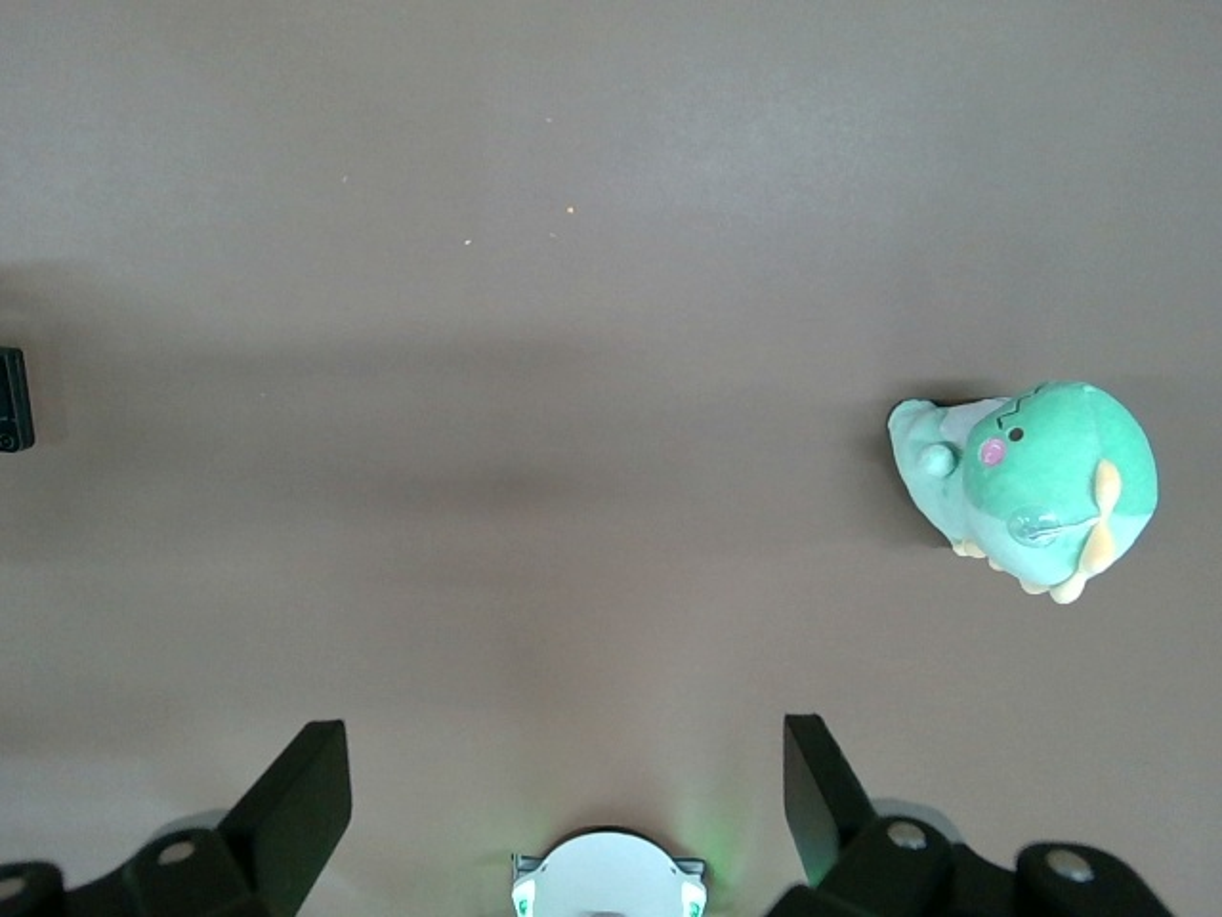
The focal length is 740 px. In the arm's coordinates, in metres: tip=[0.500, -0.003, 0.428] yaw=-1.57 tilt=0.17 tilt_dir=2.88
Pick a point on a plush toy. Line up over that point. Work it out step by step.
Plush toy: pixel (1037, 482)
Spot straight below the gripper: (621, 383)
Error right in the image ≈ 0.246 m
Error up in the image ≈ -0.030 m
Image right, in the arm's axes = (cos(yaw), sin(yaw)) = (cos(-1.57), sin(-1.57)) = (0.001, -1.000)
Image up, in the arm's axes = (-sin(yaw), cos(yaw)) = (1.000, 0.001)
Move = error right × image right + error up × image up = 0.246 × (0.001, -1.000) + (-0.030) × (1.000, 0.001) = (-0.030, -0.246) m
Goal = tip + move = (0.500, -0.003) + (-0.030, -0.246) = (0.470, -0.249) m
Distance to move = √((-0.030)² + (-0.246)²) = 0.248 m
Lined up already (within 0.02 m)? 0.248 ≥ 0.02, so no
